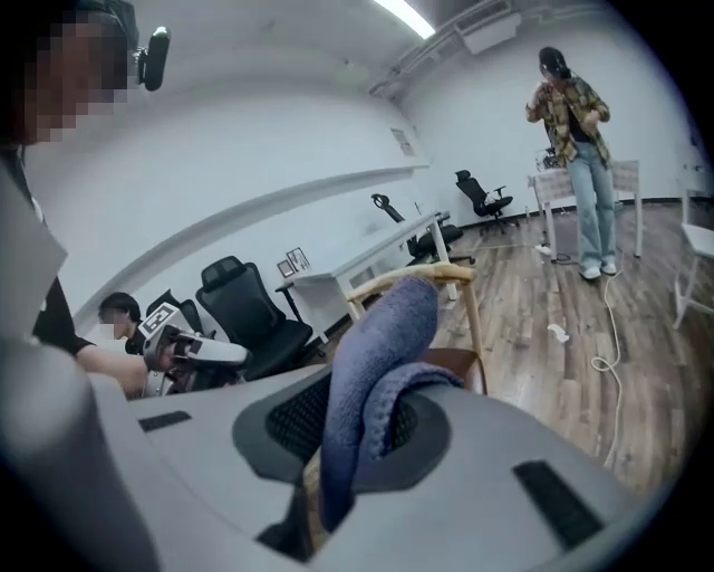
(1) Is the camera closer to the spot at pixel 408,160 than to the cloth located at 374,374? Return a boolean.
Solution: False
(2) How far into the scene is the backrest located at 445,272, counting from the camera? Give it in inches. Just the number.
Solution: 14.8
(3) How much is the distance from the backrest located at 445,272 to the cloth located at 374,374? Give it in inches. Just the number.
Solution: 15.1
(4) Find the distance between the spot at pixel 442,292 and the spot at pixel 445,333. Give it in inches. Just the number.
Solution: 23.3
(5) Please tell me whether the spot at pixel 445,333 or the spot at pixel 350,140 is farther from the camera.
Solution: spot at pixel 350,140
(6) The spot at pixel 408,160 from the spot at pixel 478,234, distance? Give it in inches. Just the number.
Solution: 68.9
